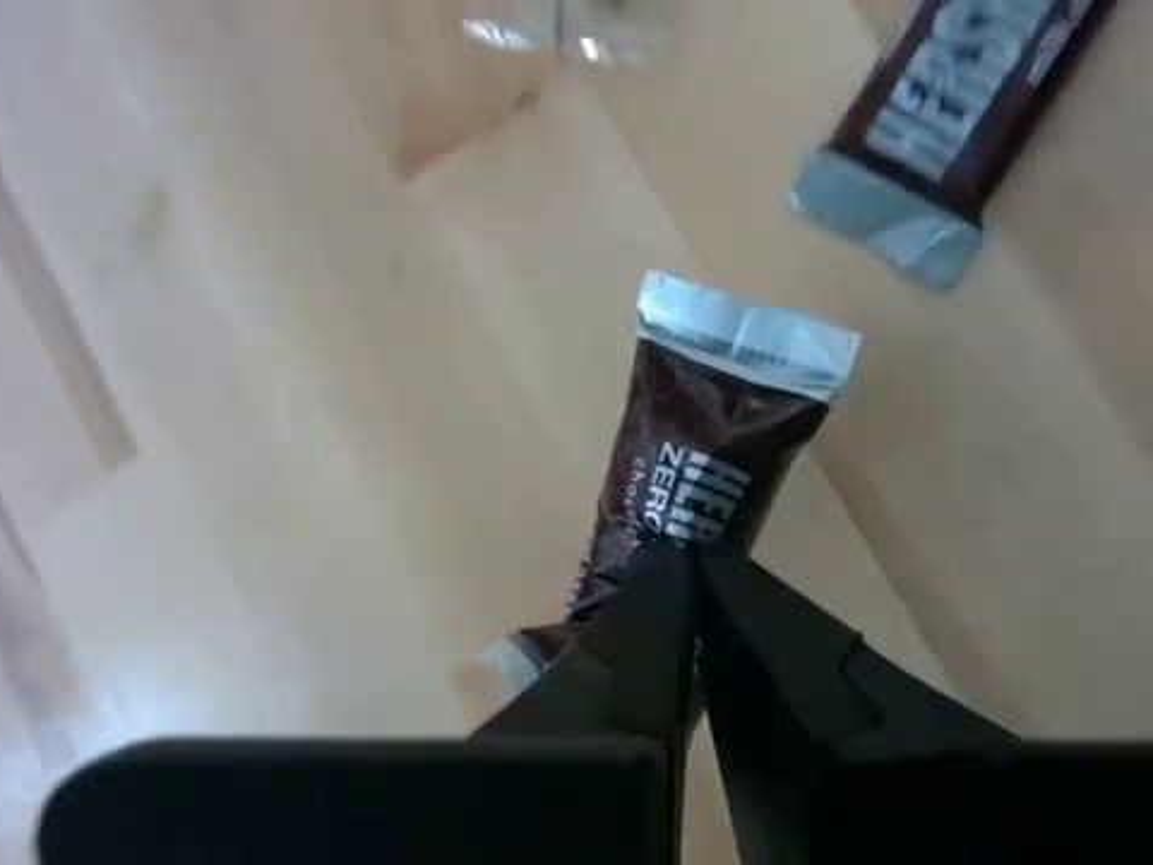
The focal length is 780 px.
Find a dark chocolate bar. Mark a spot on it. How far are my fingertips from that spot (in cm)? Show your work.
Where the fingertips would meet: pixel (696, 575), depth ≈ 11.0 cm
Dark chocolate bar: pixel (897, 183), depth ≈ 12.8 cm
Forward = object depth − fingertip depth = 12.8 − 11.0 = 1.8 cm
Right of the fingertips ≈ 3.5 cm
Down from the fingertips ≈ -6.1 cm
Straight-line distance = √(forward² + right² + down²) = √(1.8² + 3.5² + (-6.1)²) = 7.3 cm
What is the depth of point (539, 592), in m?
0.15
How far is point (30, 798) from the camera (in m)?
0.19
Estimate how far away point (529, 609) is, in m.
0.15
